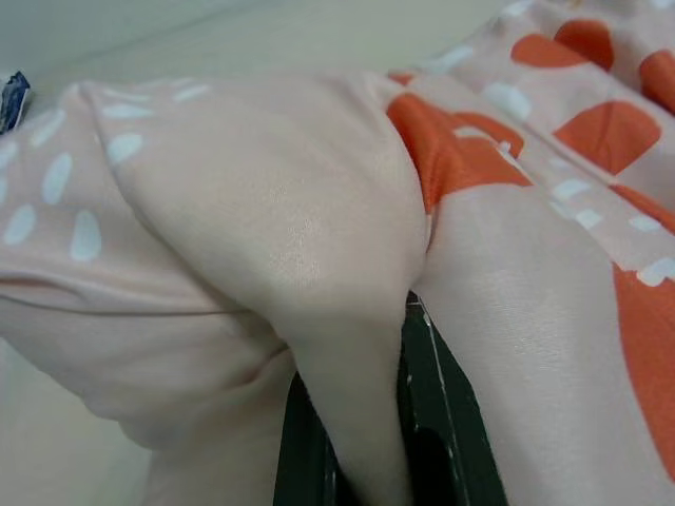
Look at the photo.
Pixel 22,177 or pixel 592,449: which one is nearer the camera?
pixel 592,449
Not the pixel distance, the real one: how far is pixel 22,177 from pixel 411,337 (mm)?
105
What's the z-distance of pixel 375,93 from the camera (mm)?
129
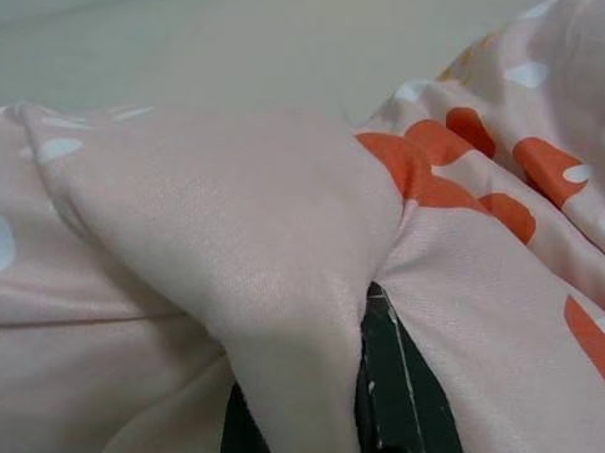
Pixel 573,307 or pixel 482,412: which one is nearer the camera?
pixel 482,412
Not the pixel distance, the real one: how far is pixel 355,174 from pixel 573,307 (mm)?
66
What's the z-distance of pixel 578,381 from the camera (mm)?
106
